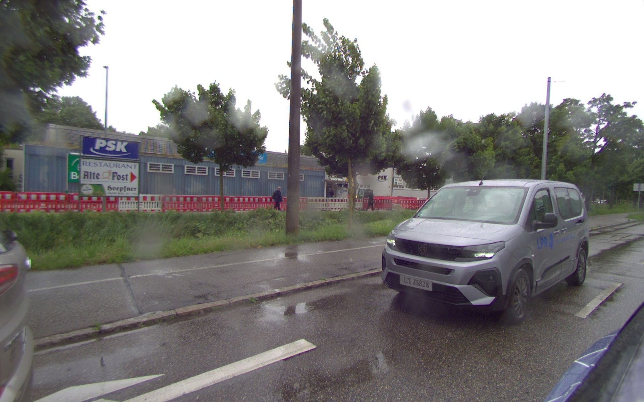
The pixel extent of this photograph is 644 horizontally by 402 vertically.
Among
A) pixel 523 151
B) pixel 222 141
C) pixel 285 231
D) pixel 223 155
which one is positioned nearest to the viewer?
pixel 285 231

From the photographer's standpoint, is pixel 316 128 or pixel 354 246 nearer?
pixel 354 246

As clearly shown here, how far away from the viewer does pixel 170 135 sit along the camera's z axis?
51.7 feet

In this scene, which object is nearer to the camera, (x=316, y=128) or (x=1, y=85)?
(x=1, y=85)

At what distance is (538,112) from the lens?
1969 inches

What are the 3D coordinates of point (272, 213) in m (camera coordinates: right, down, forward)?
(-2.32, 0.83, 17.19)

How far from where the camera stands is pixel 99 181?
536 inches

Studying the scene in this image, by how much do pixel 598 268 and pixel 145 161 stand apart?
3019 centimetres

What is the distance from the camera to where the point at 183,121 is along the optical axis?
1668 centimetres

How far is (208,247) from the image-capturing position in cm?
804

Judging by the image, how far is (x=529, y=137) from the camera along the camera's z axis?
40796 millimetres

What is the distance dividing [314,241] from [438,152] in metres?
11.3

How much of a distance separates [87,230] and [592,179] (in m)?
43.4

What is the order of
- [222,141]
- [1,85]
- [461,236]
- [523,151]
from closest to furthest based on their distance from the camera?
[461,236]
[1,85]
[222,141]
[523,151]

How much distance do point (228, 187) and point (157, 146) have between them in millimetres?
7464

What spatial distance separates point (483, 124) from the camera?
35.6 m

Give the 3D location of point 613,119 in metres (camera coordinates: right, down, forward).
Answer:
(29.13, -7.34, 32.78)

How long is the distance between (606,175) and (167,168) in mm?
45021

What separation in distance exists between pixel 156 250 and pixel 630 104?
156ft

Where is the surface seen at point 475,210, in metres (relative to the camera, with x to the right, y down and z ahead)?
(2.92, 0.25, 6.17)

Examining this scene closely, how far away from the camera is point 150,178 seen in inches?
1134

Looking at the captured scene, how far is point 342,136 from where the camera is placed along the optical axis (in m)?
10.9

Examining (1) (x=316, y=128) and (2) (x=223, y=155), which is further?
(2) (x=223, y=155)
